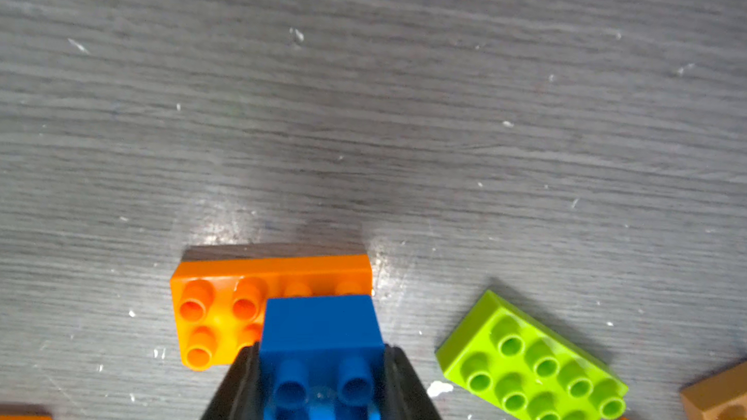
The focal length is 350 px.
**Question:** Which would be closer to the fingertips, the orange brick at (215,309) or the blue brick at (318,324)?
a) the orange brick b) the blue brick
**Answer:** b

